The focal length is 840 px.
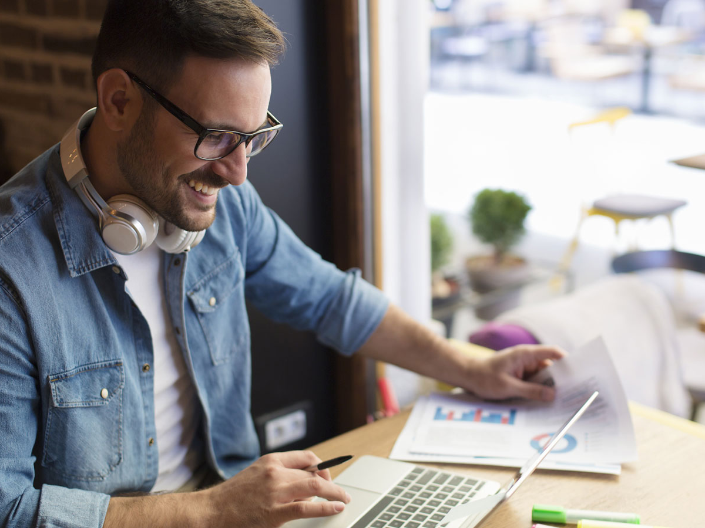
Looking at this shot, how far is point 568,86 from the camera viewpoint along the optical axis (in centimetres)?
201

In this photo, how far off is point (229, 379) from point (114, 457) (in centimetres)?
27

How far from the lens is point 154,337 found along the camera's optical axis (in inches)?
50.5

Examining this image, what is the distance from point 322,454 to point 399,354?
0.96ft

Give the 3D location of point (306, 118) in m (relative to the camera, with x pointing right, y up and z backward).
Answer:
(-0.11, 0.33, -1.91)

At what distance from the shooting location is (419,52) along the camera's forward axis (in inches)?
78.4

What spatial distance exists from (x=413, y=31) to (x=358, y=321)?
84 cm

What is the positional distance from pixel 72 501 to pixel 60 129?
1.40 metres

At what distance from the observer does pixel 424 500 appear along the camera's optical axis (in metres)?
1.08

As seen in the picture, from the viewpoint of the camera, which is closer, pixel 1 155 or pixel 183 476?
pixel 183 476

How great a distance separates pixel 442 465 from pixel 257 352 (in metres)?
0.89

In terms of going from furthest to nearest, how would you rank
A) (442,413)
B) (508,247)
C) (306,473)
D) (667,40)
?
(508,247)
(667,40)
(442,413)
(306,473)

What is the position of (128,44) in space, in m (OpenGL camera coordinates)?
(-0.29, 0.29, -1.10)

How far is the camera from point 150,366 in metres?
1.24

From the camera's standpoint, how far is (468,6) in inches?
84.1

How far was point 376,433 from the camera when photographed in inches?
50.4

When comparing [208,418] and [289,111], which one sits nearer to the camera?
[208,418]

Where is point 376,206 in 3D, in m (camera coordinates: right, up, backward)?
(0.06, 0.14, -2.01)

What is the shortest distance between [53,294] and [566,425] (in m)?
0.69

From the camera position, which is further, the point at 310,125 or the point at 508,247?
the point at 508,247

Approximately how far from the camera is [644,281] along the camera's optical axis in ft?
6.93

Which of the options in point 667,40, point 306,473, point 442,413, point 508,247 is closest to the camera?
point 306,473

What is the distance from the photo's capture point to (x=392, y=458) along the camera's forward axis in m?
1.20
